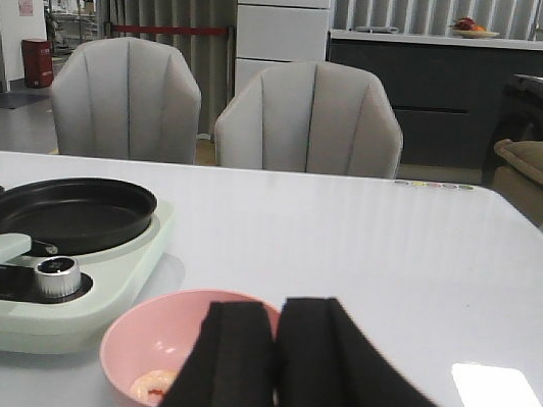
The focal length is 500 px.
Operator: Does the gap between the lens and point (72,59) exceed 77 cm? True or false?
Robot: true
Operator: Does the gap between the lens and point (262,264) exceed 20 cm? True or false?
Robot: true
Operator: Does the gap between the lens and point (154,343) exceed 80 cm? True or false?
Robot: false
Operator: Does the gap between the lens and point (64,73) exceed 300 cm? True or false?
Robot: false
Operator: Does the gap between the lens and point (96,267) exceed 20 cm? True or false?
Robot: true
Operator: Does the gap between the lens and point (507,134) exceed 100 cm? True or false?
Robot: true
